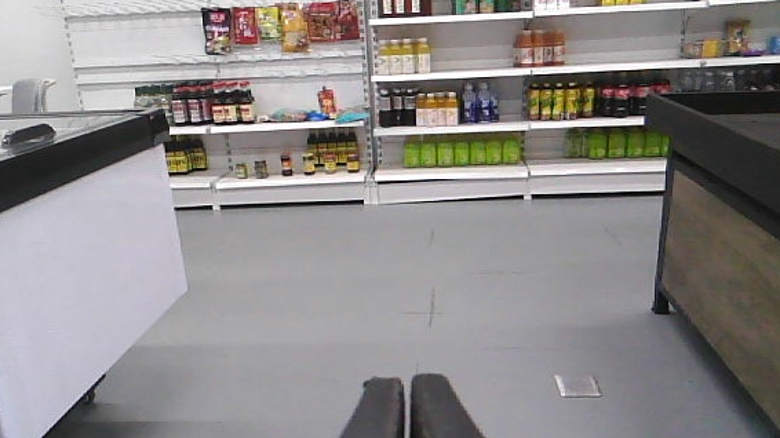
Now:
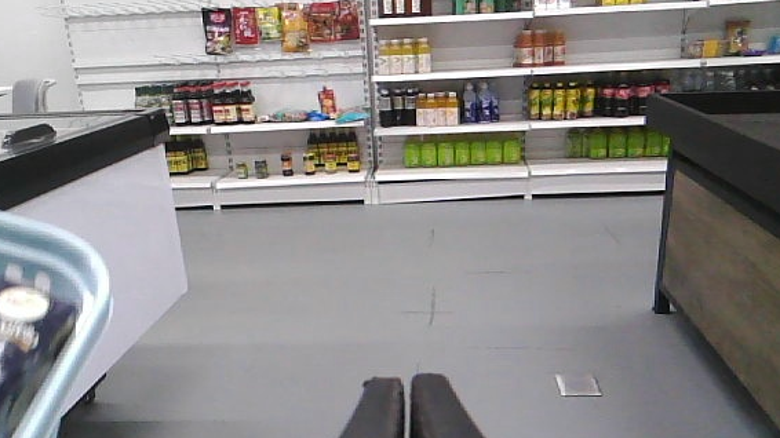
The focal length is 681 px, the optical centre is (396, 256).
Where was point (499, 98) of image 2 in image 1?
[499, 98]
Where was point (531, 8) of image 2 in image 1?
[530, 8]
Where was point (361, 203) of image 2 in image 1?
[361, 203]
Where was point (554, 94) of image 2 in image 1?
[554, 94]
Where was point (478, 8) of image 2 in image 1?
[478, 8]
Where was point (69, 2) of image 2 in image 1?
[69, 1]
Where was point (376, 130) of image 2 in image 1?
[376, 130]
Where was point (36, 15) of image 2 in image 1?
[35, 15]
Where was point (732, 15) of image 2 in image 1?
[732, 15]
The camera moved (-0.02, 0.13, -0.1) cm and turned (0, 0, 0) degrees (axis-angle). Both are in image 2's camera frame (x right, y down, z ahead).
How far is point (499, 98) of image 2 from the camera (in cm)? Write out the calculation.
Same point in image 1: (499, 98)
Lens distortion: small
Without the rotation = (499, 98) rotated by (0, 0, 0) degrees = (499, 98)
Parallax in x = 499 - 499 = 0 px, too small to triangulate
Estimated depth: about 412.7 cm
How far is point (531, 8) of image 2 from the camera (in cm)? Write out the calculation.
Same point in image 1: (530, 8)
Lens distortion: small
Without the rotation = (530, 8) rotated by (0, 0, 0) degrees = (530, 8)
Parallax in x = 530 - 531 = -1 px, too small to triangulate
Estimated depth: about 385.3 cm
